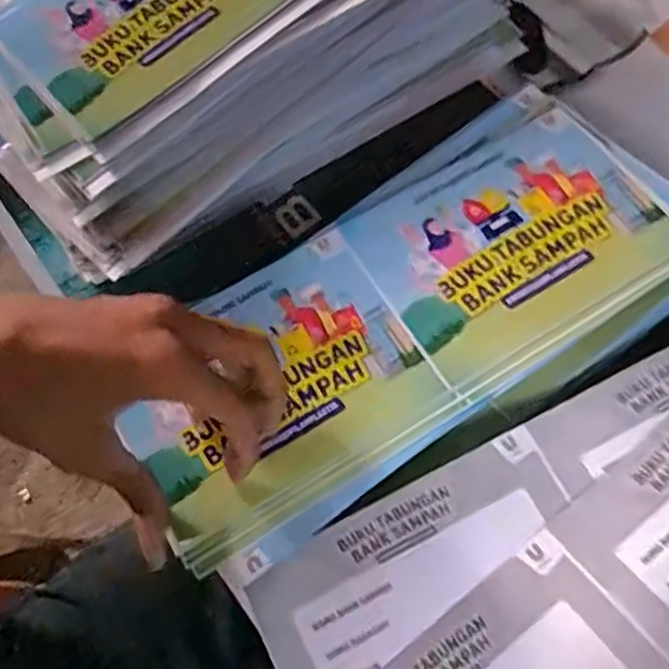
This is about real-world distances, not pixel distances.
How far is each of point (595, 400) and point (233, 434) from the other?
17.7cm

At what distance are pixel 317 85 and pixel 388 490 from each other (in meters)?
0.233

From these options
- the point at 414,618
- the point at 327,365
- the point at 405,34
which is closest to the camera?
the point at 414,618

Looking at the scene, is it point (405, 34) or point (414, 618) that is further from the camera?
point (405, 34)

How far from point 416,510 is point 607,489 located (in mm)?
88

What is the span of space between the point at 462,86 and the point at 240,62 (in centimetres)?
16.8

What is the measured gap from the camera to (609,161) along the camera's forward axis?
1.269 ft

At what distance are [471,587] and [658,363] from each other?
0.144m

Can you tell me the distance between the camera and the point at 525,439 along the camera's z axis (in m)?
0.342

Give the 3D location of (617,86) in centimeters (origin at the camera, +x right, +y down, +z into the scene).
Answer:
(18.8, -16.7, 46.2)

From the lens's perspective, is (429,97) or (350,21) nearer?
(350,21)

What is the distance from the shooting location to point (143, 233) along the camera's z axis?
0.356m

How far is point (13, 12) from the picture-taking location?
364mm

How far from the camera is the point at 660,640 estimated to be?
30.4 centimetres

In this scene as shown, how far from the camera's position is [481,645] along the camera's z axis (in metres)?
0.309

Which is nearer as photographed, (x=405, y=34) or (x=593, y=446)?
(x=593, y=446)

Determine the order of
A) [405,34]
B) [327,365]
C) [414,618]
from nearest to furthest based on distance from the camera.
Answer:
[414,618] < [327,365] < [405,34]

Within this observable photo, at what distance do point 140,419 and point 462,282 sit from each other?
183 millimetres

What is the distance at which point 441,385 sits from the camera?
1.134ft

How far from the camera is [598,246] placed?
0.370m

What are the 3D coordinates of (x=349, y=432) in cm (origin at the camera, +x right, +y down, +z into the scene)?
(0.7, 4.8, 33.9)

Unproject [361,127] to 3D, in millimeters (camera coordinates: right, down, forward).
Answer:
(17, -135, 435)

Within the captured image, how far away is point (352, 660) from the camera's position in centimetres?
30.9
